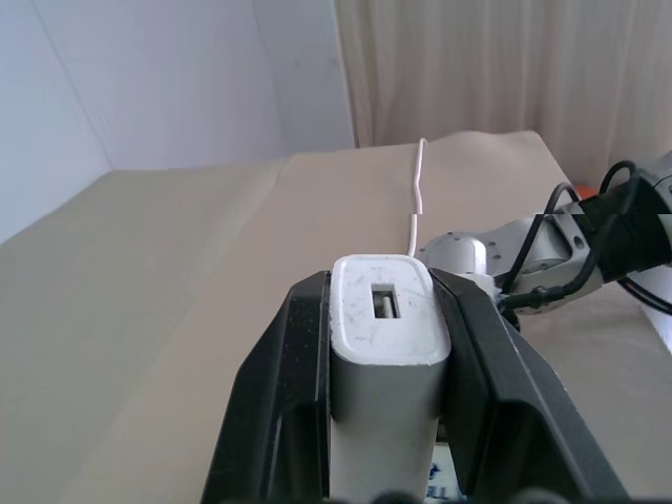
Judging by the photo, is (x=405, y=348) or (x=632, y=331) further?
(x=632, y=331)

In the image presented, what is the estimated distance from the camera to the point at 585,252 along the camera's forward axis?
25.1 cm

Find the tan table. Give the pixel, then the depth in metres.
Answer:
[156,315], 0.412 metres

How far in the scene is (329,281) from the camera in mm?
90

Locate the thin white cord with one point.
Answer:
[417,188]

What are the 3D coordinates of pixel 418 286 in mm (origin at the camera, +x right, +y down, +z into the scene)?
(17, 7, 87)

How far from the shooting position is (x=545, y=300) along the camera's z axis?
0.25 meters

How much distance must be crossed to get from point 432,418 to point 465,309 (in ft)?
0.07

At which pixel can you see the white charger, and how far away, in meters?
(386, 347), 0.071 meters

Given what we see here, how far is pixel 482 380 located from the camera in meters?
0.06

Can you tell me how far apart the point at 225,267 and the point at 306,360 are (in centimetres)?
42.3

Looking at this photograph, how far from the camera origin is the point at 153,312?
418mm

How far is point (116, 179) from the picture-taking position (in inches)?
32.37

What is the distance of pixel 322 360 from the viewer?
2.52 inches

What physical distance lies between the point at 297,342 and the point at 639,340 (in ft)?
1.06

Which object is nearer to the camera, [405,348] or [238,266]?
[405,348]

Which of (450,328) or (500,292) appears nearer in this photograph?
(450,328)

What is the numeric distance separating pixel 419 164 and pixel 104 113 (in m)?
0.64

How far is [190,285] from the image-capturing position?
448 millimetres

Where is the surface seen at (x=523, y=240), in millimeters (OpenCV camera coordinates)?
(126, -9, 276)
